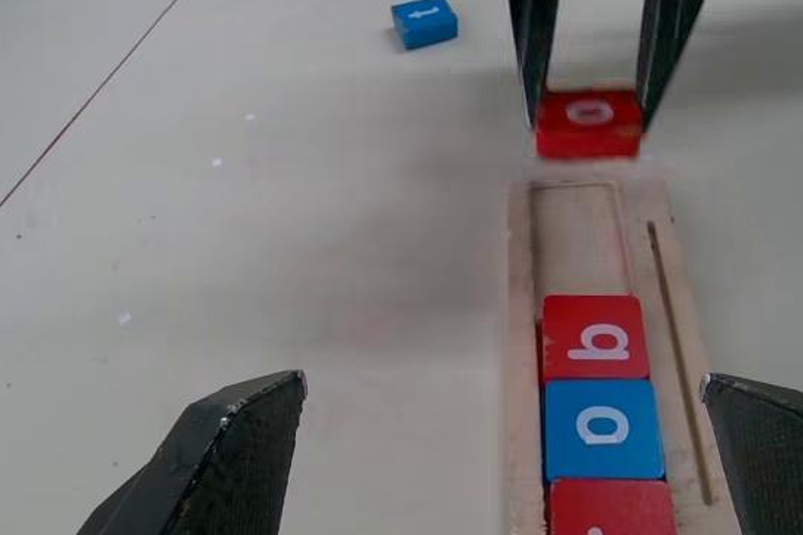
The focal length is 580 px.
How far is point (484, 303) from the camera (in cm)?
20.3
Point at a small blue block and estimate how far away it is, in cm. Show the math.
Location: (422, 21)
Edges: (395, 29), (455, 15)
Span in the image = sqrt((455 - 395)^2 + (29 - 15)^2) = 62 px
True span: about 3.3 cm
Distance = focal length * true span / span in the image = 580 * 3.3 / 62 = 30.9 cm
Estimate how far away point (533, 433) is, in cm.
16.5
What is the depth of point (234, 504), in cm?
7.3
